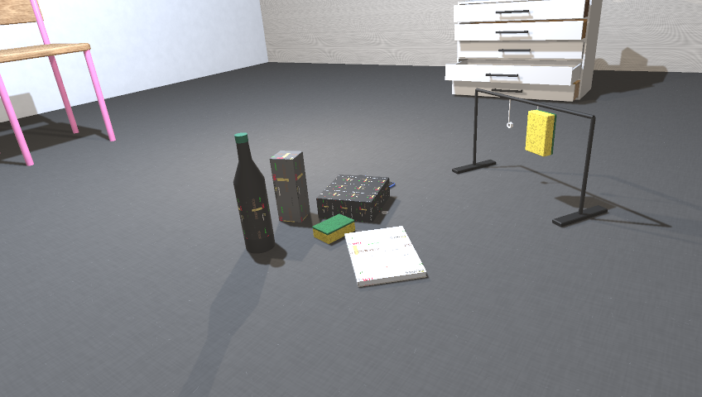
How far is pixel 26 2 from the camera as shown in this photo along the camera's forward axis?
2247 millimetres

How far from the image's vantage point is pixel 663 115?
199.3 centimetres

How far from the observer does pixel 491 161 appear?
1.615 m

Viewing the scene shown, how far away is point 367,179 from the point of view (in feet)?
4.635

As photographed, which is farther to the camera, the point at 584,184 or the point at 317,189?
the point at 317,189

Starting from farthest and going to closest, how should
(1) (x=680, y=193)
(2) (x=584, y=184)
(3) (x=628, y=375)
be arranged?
(1) (x=680, y=193) > (2) (x=584, y=184) > (3) (x=628, y=375)

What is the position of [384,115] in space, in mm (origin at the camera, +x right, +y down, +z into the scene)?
(169, -420, 2361)

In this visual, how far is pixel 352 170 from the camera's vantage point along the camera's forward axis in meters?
1.673

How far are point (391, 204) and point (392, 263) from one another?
1.138 ft

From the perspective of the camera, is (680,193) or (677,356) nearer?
(677,356)

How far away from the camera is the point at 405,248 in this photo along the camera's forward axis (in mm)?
1122

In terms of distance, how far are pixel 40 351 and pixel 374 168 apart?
3.646 ft

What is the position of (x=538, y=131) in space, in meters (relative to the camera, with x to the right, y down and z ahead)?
(0.500, -0.178, 1.247)

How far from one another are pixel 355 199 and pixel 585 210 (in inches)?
23.99

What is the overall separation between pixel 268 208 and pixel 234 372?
1.482 feet

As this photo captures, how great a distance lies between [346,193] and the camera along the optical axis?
4.374 feet

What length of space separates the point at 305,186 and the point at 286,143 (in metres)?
0.750

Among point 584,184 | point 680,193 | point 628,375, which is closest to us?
point 628,375

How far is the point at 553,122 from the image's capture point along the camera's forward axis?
4.003 ft

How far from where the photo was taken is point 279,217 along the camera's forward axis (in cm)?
134.0

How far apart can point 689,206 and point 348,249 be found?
0.910 metres

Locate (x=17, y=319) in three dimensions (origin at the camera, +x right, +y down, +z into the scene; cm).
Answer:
(-71.5, 26.0, 100.4)
